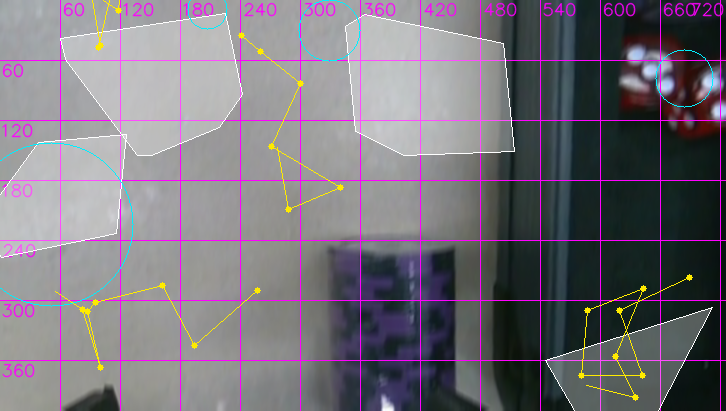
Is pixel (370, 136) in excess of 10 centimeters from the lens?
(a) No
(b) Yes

b

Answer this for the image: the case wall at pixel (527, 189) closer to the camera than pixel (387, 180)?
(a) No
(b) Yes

b

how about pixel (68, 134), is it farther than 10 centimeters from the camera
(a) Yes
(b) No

a

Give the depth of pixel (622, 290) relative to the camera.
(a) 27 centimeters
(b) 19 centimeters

b

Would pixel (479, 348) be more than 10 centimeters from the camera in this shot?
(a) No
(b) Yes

b

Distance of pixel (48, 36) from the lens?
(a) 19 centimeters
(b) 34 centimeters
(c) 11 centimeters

a

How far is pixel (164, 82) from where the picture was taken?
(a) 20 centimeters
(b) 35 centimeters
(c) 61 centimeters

a

